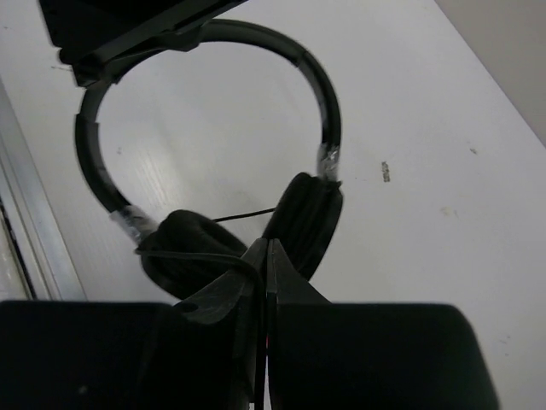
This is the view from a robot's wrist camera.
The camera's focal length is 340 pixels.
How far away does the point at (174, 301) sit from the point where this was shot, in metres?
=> 0.338 meters
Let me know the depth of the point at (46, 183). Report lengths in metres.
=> 0.348 meters
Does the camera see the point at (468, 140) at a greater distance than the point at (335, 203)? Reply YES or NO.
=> YES
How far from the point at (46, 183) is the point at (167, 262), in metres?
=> 0.252 meters
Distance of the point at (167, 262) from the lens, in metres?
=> 0.184 meters
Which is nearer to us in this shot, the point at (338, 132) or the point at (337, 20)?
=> the point at (338, 132)
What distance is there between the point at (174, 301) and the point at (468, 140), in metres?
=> 0.481 meters
